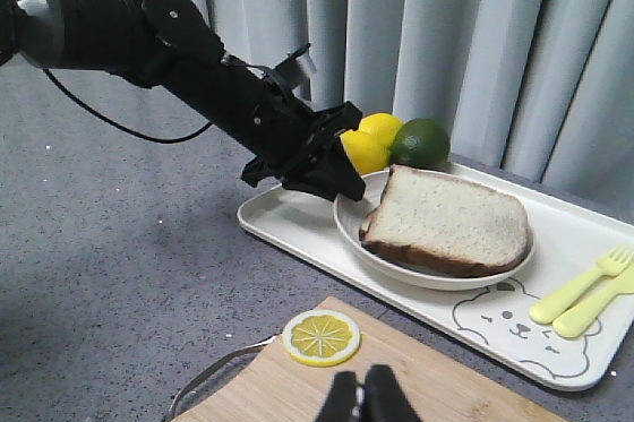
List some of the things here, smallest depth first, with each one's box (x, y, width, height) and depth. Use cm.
1. lemon slice: [282, 309, 79, 58], 41.7 cm
2. bread slice: [360, 165, 171, 112], 50.3 cm
3. white plate: [333, 171, 201, 120], 55.7 cm
4. yellow lemon: [341, 130, 48, 45], 60.9 cm
5. yellow lemon: [358, 113, 46, 35], 65.7 cm

